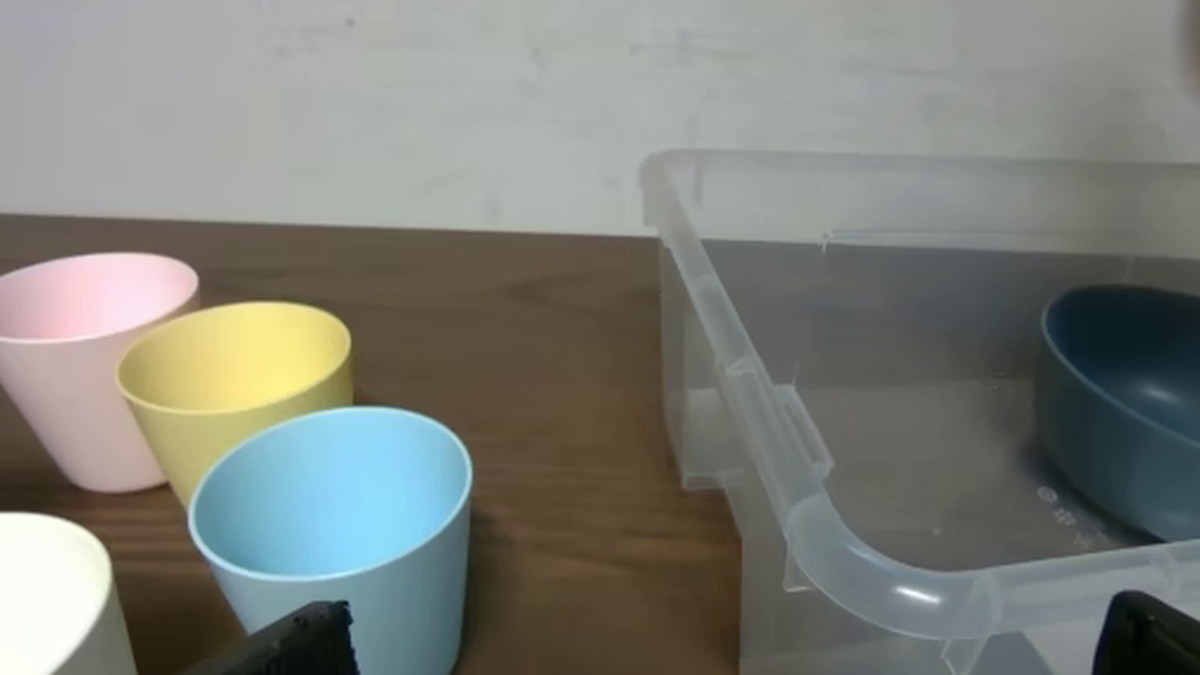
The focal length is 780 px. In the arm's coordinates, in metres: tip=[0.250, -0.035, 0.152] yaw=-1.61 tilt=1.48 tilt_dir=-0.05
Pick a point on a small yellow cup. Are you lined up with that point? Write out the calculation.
Small yellow cup: at (237, 366)
Spot straight below the gripper: below the picture
Offset right in the picture ≈ -0.182 m
Offset up in the picture ≈ 0.203 m
Picture right, in the arm's axes = (cos(yaw), sin(yaw)) = (cos(-1.61), sin(-1.61)) = (-0.039, -0.999)
Picture up, in the arm's axes = (-sin(yaw), cos(yaw)) = (0.999, -0.039)
Move = offset right × picture right + offset up × picture up = -0.182 × (-0.039, -0.999) + 0.203 × (0.999, -0.039) = (0.210, 0.174) m
Goal = tip + move = (0.250, -0.035) + (0.210, 0.174) = (0.460, 0.139) m
Distance to move = √(0.210² + 0.174²) = 0.273 m
Lined up (within 0.02 m)? 0.273 ≥ 0.02, so no
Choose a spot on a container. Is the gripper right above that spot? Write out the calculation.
Container: at (862, 270)
Spot straight below the gripper: below the picture
Offset right in the picture ≈ 0.091 m
Offset up in the picture ≈ 0.318 m
Picture right, in the arm's axes = (cos(yaw), sin(yaw)) = (cos(-1.61), sin(-1.61)) = (-0.039, -0.999)
Picture up, in the arm's axes = (-sin(yaw), cos(yaw)) = (0.999, -0.039)
Move = offset right × picture right + offset up × picture up = 0.091 × (-0.039, -0.999) + 0.318 × (0.999, -0.039) = (0.314, -0.103) m
Goal = tip + move = (0.250, -0.035) + (0.314, -0.103) = (0.564, -0.138) m
Distance to move = √(0.314² + (-0.103)²) = 0.330 m
Lined up (within 0.02 m)? 0.330 ≥ 0.02, so no
